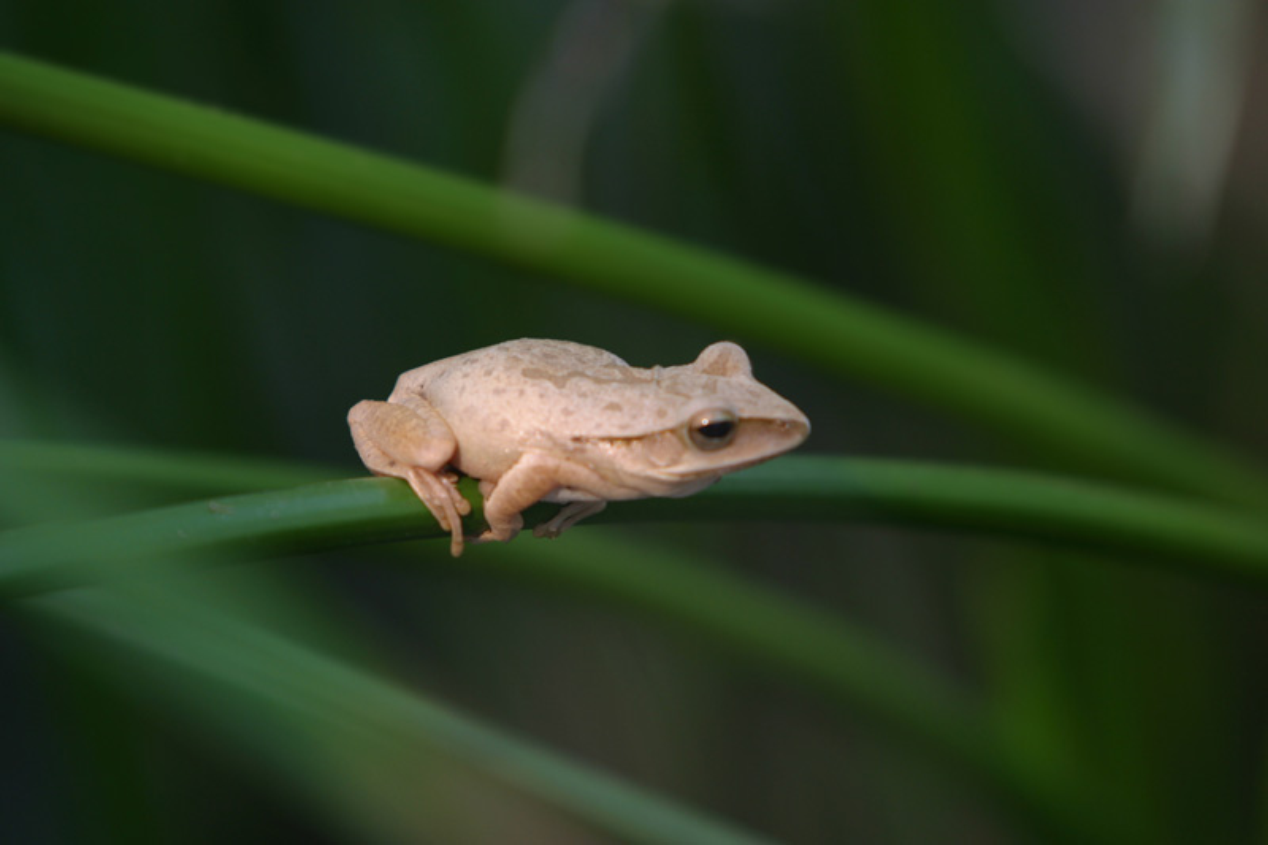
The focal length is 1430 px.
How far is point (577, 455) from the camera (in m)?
0.152
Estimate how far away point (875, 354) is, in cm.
16.6
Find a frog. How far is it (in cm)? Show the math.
Pixel: (568, 430)
Edges: (355, 443), (805, 417)
Size in pixels = sqrt((805 - 355)**2 + (443 - 417)**2) = 451 px
Physical size ~ 4.8 cm
Depth = focal length * physical size / size in pixels = 1430 * 4.8 / 451 = 15.2 cm
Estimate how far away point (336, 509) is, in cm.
12.3
